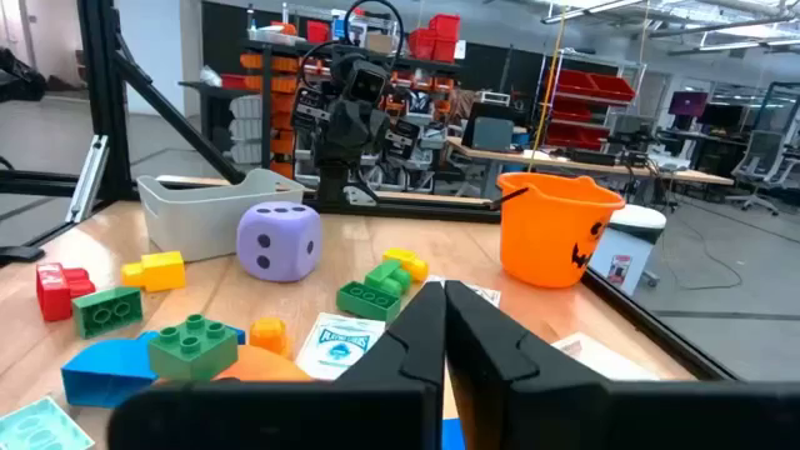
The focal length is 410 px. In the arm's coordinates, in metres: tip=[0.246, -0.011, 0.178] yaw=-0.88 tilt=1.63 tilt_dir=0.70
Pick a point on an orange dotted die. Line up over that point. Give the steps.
Orange dotted die: at (268, 330)
Spot straight below the gripper: below the image
Error right in the image ≈ -0.101 m
Error up in the image ≈ 0.172 m
Image right, in the arm's axes = (cos(yaw), sin(yaw)) = (cos(-0.88), sin(-0.88)) = (0.637, -0.771)
Image up, in the arm's axes = (-sin(yaw), cos(yaw)) = (0.771, 0.637)
Move = error right × image right + error up × image up = -0.101 × (0.637, -0.771) + 0.172 × (0.771, 0.637) = (0.068, 0.187) m
Goal = tip + move = (0.246, -0.011) + (0.068, 0.187) = (0.314, 0.176) m
Distance to move = √(0.068² + 0.187²) = 0.199 m
Lined up before the move (within 0.02 m)? 0.199 ≥ 0.02, so no
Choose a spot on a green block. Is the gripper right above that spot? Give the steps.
Green block: at (106, 310)
Spot straight below the gripper: below the image
Error right in the image ≈ -0.262 m
Error up in the image ≈ 0.220 m
Image right, in the arm's axes = (cos(yaw), sin(yaw)) = (cos(-0.88), sin(-0.88)) = (0.637, -0.771)
Image up, in the arm's axes = (-sin(yaw), cos(yaw)) = (0.771, 0.637)
Move = error right × image right + error up × image up = -0.262 × (0.637, -0.771) + 0.220 × (0.771, 0.637) = (0.003, 0.342) m
Goal = tip + move = (0.246, -0.011) + (0.003, 0.342) = (0.249, 0.331) m
Distance to move = √(0.003² + 0.342²) = 0.342 m
Lined up (within 0.02 m)? 0.342 ≥ 0.02, so no
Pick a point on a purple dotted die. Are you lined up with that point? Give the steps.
Purple dotted die: at (279, 233)
Spot straight below the gripper: below the image
Error right in the image ≈ -0.142 m
Error up in the image ≈ 0.339 m
Image right, in the arm's axes = (cos(yaw), sin(yaw)) = (cos(-0.88), sin(-0.88)) = (0.637, -0.771)
Image up, in the arm's axes = (-sin(yaw), cos(yaw)) = (0.771, 0.637)
Move = error right × image right + error up × image up = -0.142 × (0.637, -0.771) + 0.339 × (0.771, 0.637) = (0.171, 0.325) m
Goal = tip + move = (0.246, -0.011) + (0.171, 0.325) = (0.417, 0.314) m
Distance to move = √(0.171² + 0.325²) = 0.367 m
Lined up (within 0.02 m)? 0.367 ≥ 0.02, so no
